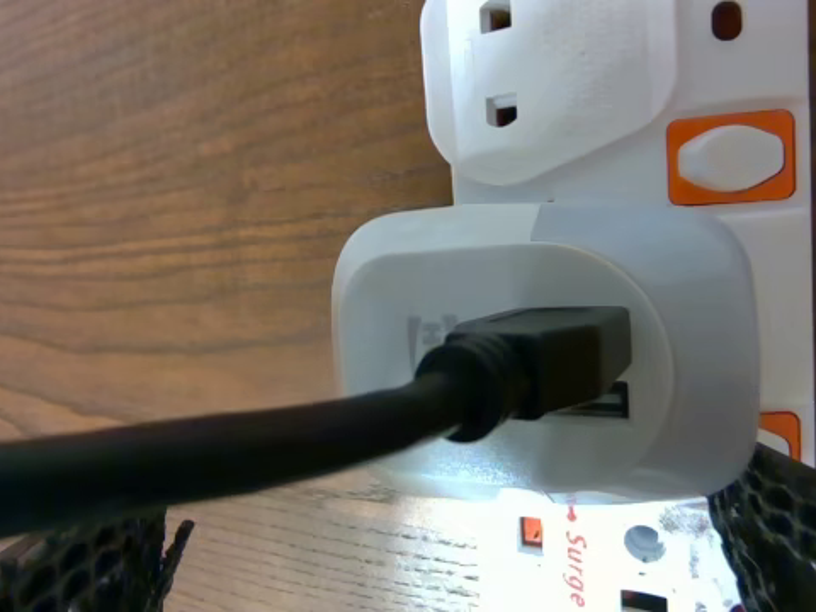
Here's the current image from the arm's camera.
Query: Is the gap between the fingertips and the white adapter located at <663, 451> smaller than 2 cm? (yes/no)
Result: no
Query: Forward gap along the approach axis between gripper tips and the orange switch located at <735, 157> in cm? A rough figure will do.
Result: 3 cm
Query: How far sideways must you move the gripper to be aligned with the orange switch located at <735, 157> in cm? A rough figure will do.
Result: 6 cm to the right
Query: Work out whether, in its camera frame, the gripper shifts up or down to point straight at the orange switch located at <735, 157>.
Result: up
